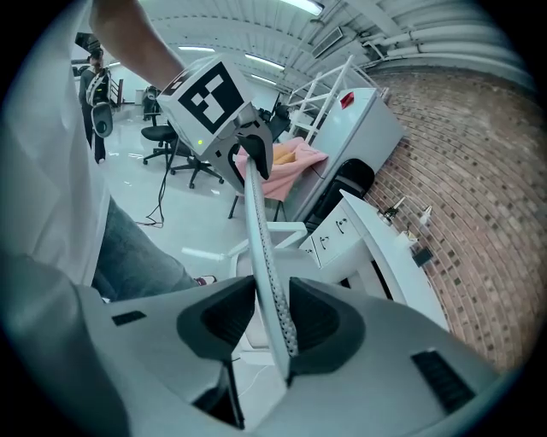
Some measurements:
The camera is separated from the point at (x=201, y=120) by 101 millimeters.
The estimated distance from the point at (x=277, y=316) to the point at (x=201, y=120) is 179 millimeters.
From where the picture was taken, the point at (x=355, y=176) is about 1031 millimeters away.
